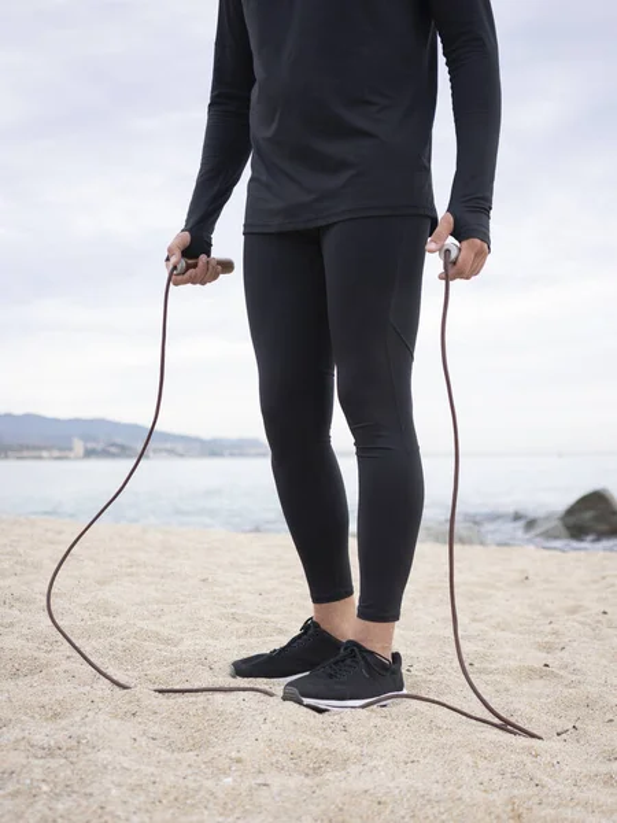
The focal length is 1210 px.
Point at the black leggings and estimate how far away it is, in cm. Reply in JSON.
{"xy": [373, 386], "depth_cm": 213.3}
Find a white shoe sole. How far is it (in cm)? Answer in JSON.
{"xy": [344, 702], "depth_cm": 207.6}
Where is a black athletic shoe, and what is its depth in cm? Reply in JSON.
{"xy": [348, 681], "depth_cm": 209.5}
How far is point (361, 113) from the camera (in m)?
2.15
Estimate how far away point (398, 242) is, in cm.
212.8
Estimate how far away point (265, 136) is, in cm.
226.5
